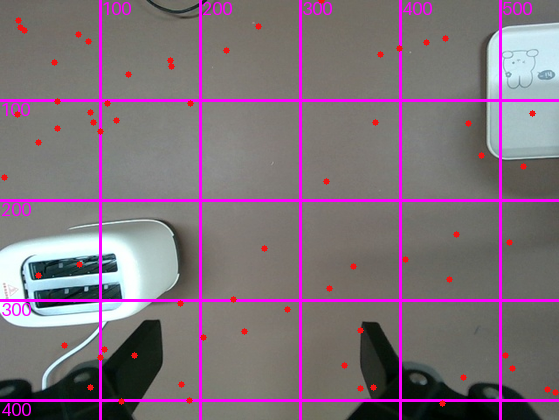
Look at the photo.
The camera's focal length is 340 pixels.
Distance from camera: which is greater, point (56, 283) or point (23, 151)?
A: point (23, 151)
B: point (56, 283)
A
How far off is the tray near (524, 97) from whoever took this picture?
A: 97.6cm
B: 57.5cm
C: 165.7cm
B
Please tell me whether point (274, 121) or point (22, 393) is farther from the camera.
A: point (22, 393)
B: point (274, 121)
B
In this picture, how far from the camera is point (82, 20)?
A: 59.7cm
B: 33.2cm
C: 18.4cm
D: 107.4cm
A
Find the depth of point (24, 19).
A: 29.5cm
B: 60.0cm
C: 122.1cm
B
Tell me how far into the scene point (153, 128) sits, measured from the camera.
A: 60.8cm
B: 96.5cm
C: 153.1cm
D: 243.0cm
A
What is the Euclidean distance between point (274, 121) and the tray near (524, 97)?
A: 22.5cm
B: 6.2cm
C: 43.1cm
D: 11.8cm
C
